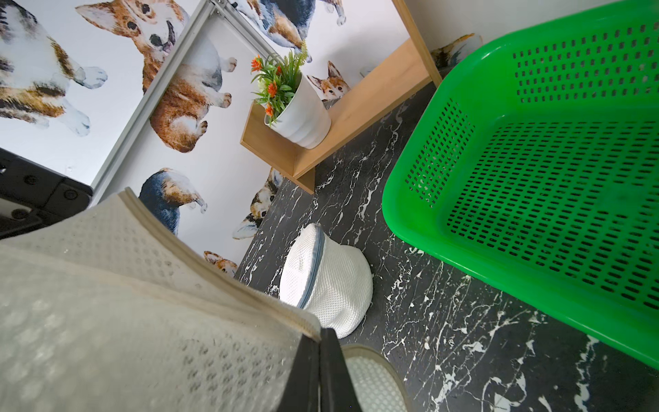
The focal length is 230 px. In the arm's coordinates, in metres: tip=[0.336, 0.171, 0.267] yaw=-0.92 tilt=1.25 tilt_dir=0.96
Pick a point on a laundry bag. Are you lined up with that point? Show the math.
Laundry bag: pixel (326, 285)
Going straight down, the gripper lands at: (368, 352)
Offset right in the picture: about -0.139 m
Offset up in the picture: about 0.103 m
Picture right, in the arm's axes = (cos(yaw), sin(yaw)) = (cos(-0.92), sin(-0.92)) = (0.606, -0.796)
Picture up, in the arm's axes = (-sin(yaw), cos(yaw)) = (0.796, 0.606)
Move = offset right * picture right + offset up * picture up = -0.139 * (0.606, -0.796) + 0.103 * (0.796, 0.606) = (-0.002, 0.173) m
New position = tip + move = (0.336, 0.171) + (-0.002, 0.173) = (0.334, 0.344) m
Distance to move = sqrt((-0.002)^2 + 0.173^2) = 0.173 m
Lined up (within 0.02 m)? 0.173 >= 0.02, so no
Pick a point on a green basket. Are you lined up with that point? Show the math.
Green basket: pixel (522, 187)
Going straight down, the gripper lands at: (368, 352)
Offset right in the picture: about 0.114 m
Offset up in the picture: about 0.180 m
Picture right, in the arm's axes = (cos(yaw), sin(yaw)) = (cos(-0.92), sin(-0.92)) = (0.606, -0.796)
Picture up, in the arm's axes = (-sin(yaw), cos(yaw)) = (0.796, 0.606)
Move = offset right * picture right + offset up * picture up = 0.114 * (0.606, -0.796) + 0.180 * (0.796, 0.606) = (0.212, 0.018) m
New position = tip + move = (0.336, 0.171) + (0.212, 0.018) = (0.548, 0.189) m
Distance to move = sqrt(0.212^2 + 0.018^2) = 0.213 m
Lined up (within 0.02 m)? 0.213 >= 0.02, so no
